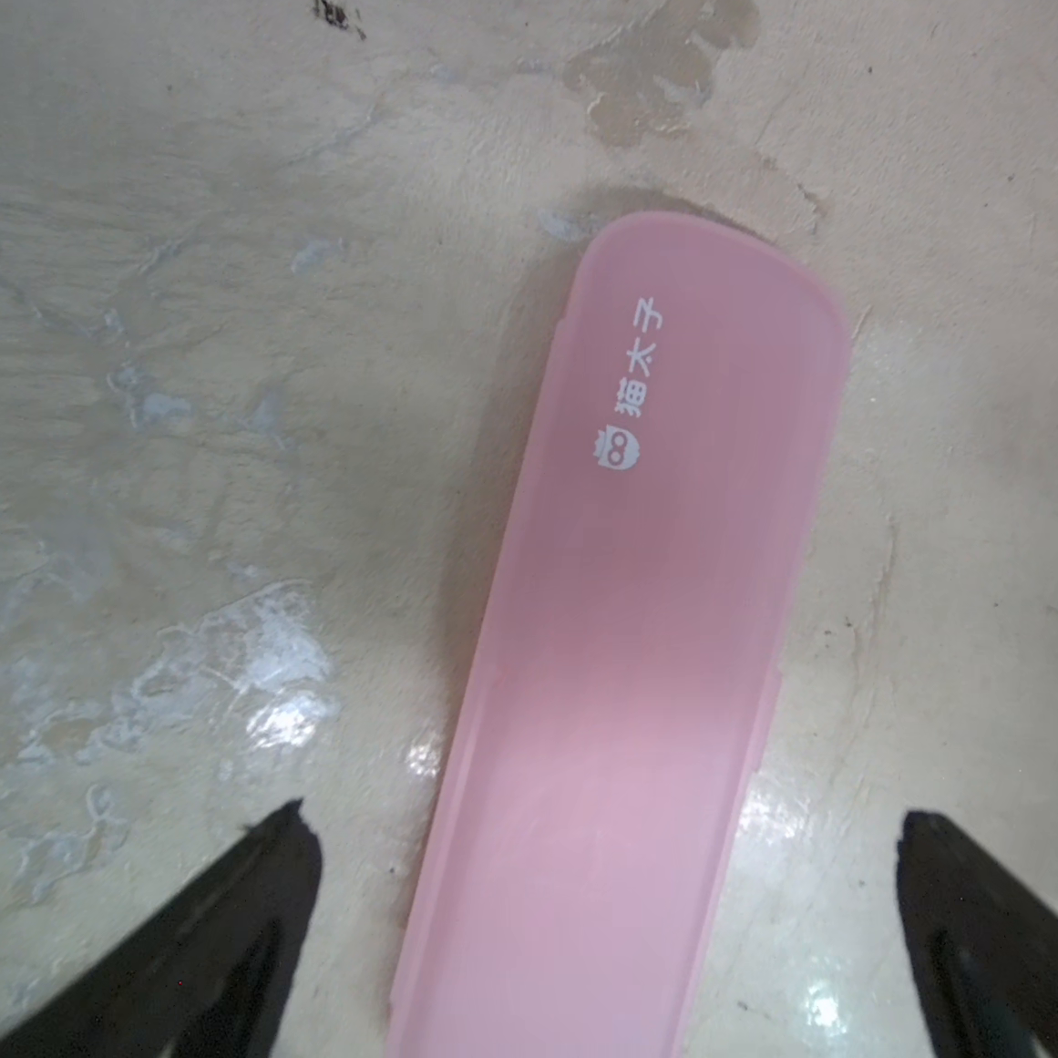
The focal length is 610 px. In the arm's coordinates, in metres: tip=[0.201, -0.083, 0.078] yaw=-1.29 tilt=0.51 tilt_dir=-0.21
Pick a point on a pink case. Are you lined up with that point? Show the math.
Pink case: at (620, 691)
Going straight down, the gripper lands at: (566, 723)
Offset right in the picture ≈ 0.013 m
Offset up in the picture ≈ 0.006 m
Picture right, in the arm's axes = (cos(yaw), sin(yaw)) = (cos(-1.29), sin(-1.29)) = (0.277, -0.961)
Picture up, in the arm's axes = (-sin(yaw), cos(yaw)) = (0.961, 0.277)
Move = offset right × picture right + offset up × picture up = 0.013 × (0.277, -0.961) + 0.006 × (0.961, 0.277) = (0.009, -0.011) m
Target = tip + move = (0.201, -0.083) + (0.009, -0.011) = (0.210, -0.094) m
Length of the move = √(0.009² + (-0.011)²) = 0.014 m
Lined up (within 0.02 m)? 0.014 < 0.02, so yes
